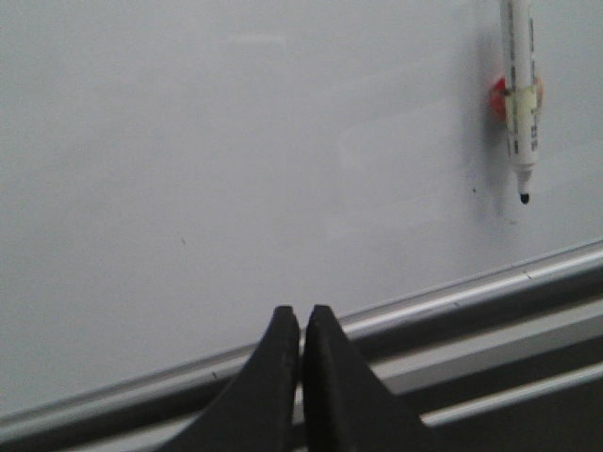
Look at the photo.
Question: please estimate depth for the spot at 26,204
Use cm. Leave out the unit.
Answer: 26.4

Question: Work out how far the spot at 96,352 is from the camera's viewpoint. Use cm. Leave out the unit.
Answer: 30.2

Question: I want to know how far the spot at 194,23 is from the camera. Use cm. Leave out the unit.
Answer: 24.0

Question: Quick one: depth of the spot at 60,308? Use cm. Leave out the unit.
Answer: 28.8

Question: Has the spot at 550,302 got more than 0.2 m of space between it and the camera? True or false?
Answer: true

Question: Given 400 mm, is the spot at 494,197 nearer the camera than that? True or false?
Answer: true

